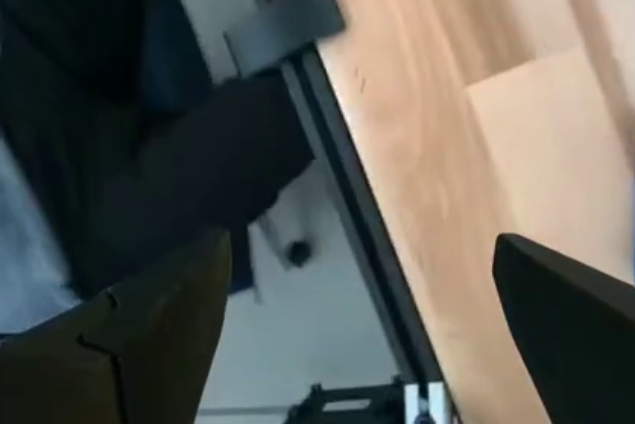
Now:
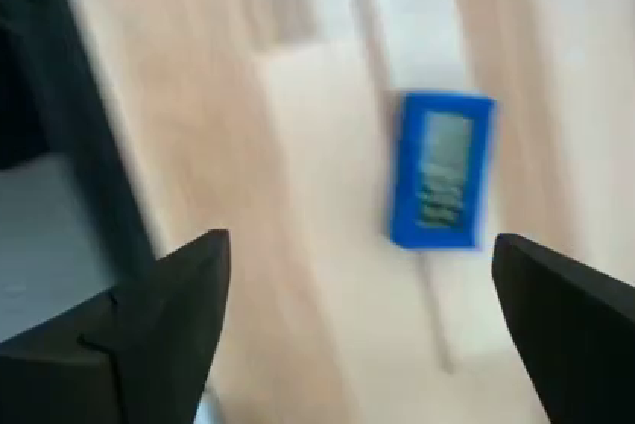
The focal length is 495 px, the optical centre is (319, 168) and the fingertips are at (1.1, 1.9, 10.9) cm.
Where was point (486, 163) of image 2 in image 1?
out of view
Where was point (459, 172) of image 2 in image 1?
out of view
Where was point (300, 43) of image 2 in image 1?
[511, 67]
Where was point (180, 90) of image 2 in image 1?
[402, 125]
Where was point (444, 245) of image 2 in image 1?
out of view
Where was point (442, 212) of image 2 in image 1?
out of view
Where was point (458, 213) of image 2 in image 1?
out of view
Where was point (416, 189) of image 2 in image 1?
out of view
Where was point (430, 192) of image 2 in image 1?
out of view
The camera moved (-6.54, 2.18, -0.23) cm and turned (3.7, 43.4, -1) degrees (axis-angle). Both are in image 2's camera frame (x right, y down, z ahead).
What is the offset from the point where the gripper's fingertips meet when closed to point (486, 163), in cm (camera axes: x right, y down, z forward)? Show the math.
In image 1: out of view, so can't triangulate
Depth by eye ~ 19.7 cm
Right of the camera = (x - centre x) * depth / focal length = (486 - 319) * 19.7 / 495 = 6.6 cm
Down from the camera = (y - centre y) * depth / focal length = (163 - 168) * 19.7 / 495 = -0.2 cm
Offset = (right, down, depth) - fingertips = (6.6, -0.2, 19.7) - (1.1, 1.9, 10.9) = (5.5, -2.1, 8.8) cm
Between the fingers? no
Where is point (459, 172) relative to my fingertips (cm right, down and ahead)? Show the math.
In image 1: out of view, so can't triangulate
Depth by eye ~ 19.5 cm
Right of the camera = (x - centre x) * depth / focal length = (459 - 319) * 19.5 / 495 = 5.5 cm
Down from the camera = (y - centre y) * depth / focal length = (172 - 168) * 19.5 / 495 = 0.2 cm
Offset = (right, down, depth) - fingertips = (5.5, 0.2, 19.5) - (1.1, 1.9, 10.9) = (4.4, -1.7, 8.6) cm
Between the fingers? no
